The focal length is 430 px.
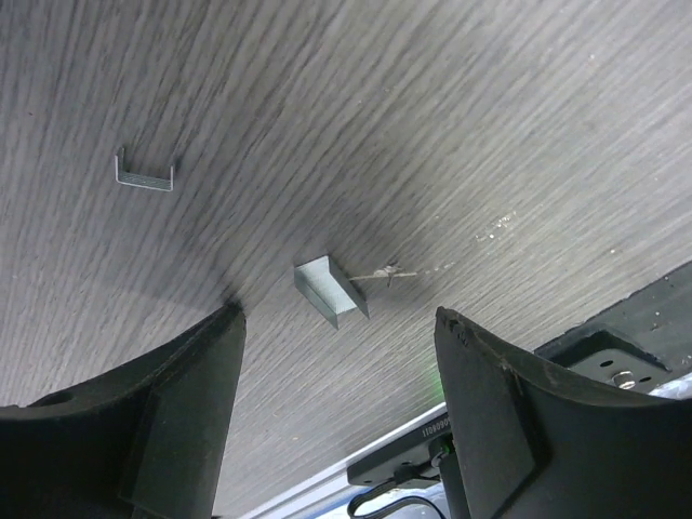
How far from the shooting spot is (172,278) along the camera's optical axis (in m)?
0.133

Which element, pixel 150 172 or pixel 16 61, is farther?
pixel 150 172

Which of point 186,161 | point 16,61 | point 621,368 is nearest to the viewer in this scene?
point 16,61

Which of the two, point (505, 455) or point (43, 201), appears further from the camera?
point (43, 201)

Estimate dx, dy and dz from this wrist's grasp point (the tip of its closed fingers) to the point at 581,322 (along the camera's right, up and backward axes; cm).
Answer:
(10.6, -0.8, -3.5)

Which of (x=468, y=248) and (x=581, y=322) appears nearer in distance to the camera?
(x=468, y=248)

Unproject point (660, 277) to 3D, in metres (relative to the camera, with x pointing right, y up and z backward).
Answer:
(0.123, -0.006, -0.165)

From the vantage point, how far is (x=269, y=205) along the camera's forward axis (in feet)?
0.380

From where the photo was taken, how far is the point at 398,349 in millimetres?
183

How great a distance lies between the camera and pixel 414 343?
180mm

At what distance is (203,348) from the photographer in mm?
106

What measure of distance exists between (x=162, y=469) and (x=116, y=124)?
73mm

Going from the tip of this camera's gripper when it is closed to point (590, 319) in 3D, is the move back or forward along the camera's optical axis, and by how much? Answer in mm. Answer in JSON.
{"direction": "forward", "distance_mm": 34}

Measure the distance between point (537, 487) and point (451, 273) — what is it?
0.082m

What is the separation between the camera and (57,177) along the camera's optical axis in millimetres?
102

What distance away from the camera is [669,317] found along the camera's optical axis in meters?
0.187

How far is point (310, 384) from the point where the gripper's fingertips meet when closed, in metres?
0.063

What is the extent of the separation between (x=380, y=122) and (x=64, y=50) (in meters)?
0.066

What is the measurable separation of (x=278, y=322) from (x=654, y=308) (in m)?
0.160

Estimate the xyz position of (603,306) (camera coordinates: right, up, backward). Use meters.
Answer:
(0.108, -0.019, -0.177)

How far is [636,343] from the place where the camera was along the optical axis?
0.204 m

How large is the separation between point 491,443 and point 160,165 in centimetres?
10.1

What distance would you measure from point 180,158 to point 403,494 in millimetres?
275

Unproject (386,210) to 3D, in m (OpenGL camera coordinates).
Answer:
(0.011, 0.015, -0.122)

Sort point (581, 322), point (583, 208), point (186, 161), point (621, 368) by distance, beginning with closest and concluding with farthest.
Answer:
point (186, 161), point (583, 208), point (581, 322), point (621, 368)

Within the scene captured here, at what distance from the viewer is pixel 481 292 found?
0.158m

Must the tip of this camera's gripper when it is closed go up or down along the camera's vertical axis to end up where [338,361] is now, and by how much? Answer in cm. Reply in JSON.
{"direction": "down", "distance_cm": 2.5}
